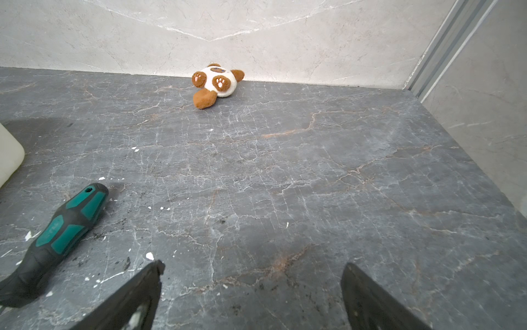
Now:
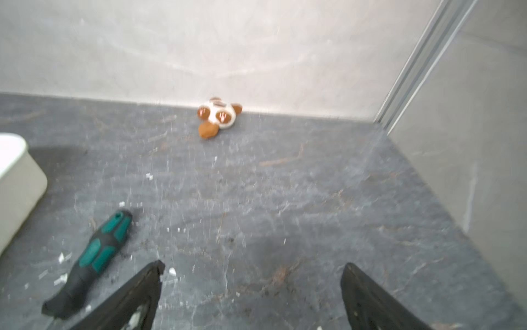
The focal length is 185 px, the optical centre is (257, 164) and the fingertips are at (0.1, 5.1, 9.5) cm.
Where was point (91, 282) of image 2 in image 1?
[54, 265]
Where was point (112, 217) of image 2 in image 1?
[82, 192]
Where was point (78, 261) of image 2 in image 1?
[36, 240]
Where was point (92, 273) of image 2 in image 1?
[51, 254]
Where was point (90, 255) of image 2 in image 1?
[51, 233]
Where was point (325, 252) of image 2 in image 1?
[338, 239]
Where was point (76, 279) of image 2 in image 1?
[31, 261]
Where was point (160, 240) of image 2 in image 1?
[139, 220]
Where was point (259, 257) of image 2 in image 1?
[255, 243]
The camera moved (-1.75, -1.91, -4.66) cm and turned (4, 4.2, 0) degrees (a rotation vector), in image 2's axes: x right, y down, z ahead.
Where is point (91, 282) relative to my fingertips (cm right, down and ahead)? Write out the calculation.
In image 1: (54, 265)
Lens distortion: small
Without the rotation = (54, 265) rotated by (-4, -4.2, 0) degrees = (11, 293)
Parallax in x = 11 - 91 = -80 px
Pixels from centre = 11 - 257 = -246 px
Depth = (focal length · move right - pixels from centre · move ahead) / parallax = (185 · (-1.75) - (-246) · (-4.66)) / (-80) = (-323.75 - 1146.36) / (-80) = -1470.11 / (-80) = 18.4 cm
Right of the camera ≈ -16.6 cm
Down from the camera ≈ 10.9 cm
Offset = (right, down, depth) - fingertips = (-16.6, 10.9, 18.4) - (0.1, 5.1, 9.5) = (-16.7, 5.8, 8.9) cm
Between the fingers? no
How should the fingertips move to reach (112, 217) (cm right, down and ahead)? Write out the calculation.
In image 1: (82, 192)
Lens distortion: small
Without the rotation = (82, 192) rotated by (-4, -4.2, 0) degrees = (52, 208)
Parallax in x = 52 - 112 = -60 px
Pixels from centre = 52 - 257 = -205 px
Depth = (focal length · move right - pixels from centre · move ahead) / parallax = (185 · (-1.75) - (-205) · (-4.66)) / (-60) = (-323.75 - 955.3) / (-60) = -1279.05 / (-60) = 21.3 cm
Right of the camera ≈ -16.7 cm
Down from the camera ≈ 5.7 cm
Offset = (right, down, depth) - fingertips = (-16.7, 5.7, 21.3) - (0.1, 5.1, 9.5) = (-16.8, 0.6, 11.8) cm
Between the fingers? no
